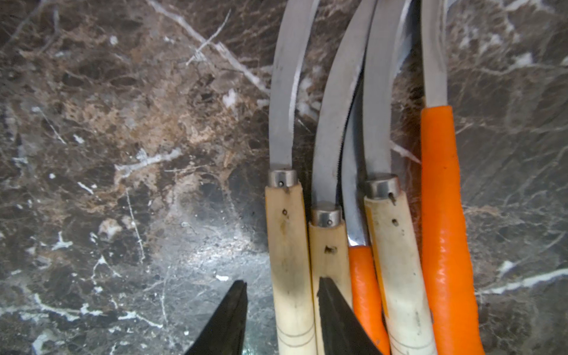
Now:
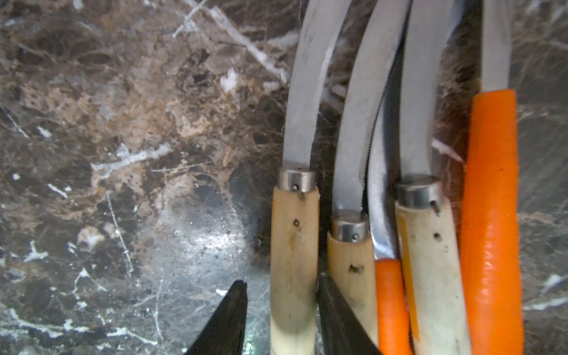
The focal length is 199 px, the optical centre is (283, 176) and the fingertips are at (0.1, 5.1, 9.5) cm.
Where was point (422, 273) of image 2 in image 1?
[385, 254]
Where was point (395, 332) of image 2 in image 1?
[369, 310]
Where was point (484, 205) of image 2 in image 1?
[434, 198]
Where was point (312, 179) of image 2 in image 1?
[295, 175]
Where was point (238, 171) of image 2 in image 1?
[236, 171]
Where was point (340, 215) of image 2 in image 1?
[318, 206]
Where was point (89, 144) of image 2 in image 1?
[115, 149]
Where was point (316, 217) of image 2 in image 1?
[301, 207]
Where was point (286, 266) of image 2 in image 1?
[280, 249]
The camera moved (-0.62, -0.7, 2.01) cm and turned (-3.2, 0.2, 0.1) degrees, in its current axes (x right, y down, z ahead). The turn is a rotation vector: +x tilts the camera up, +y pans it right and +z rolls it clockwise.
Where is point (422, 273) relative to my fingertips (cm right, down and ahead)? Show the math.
In image 1: (385, 254)
Lens distortion: small
With the camera's turn undone = (385, 254) rotated by (3.2, -0.2, -0.1) degrees = (382, 241)
Disparity in x = 382 - 422 = -40 px
Pixels from centre = 382 - 283 = 99 px
Depth = (focal length * move right - pixels from centre * move ahead) / disparity = (199 * (-0.62) - 99 * 2.01) / (-40) = (-123.38 - 198.99) / (-40) = -322.37 / (-40) = 8.1 cm
Right of the camera ~ 5.6 cm
Down from the camera ~ 3.7 cm
Offset = (right, down, depth) - fingertips = (5.6, 3.7, 8.1) - (0.1, 5.1, 9.5) = (5.5, -1.4, -1.4) cm
Between the fingers? no
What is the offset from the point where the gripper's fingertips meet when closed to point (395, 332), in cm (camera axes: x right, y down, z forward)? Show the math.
In image 1: (369, 310)
Lens distortion: small
With the camera's turn undone = (369, 310) rotated by (3.2, -0.2, -0.1) degrees = (365, 294)
Disparity in y = 294 - 332 = -38 px
Pixels from centre = 294 - 176 = 118 px
Depth = (focal length * move down - pixels from centre * move ahead) / disparity = (199 * (-0.7) - 118 * 2.01) / (-38) = (-139.3 - 237.18) / (-38) = -376.48 / (-38) = 9.9 cm
Right of the camera ~ 5.6 cm
Down from the camera ~ 7.3 cm
Offset = (right, down, depth) - fingertips = (5.6, 7.3, 9.9) - (0.1, 5.1, 9.5) = (5.5, 2.2, 0.4) cm
Between the fingers? no
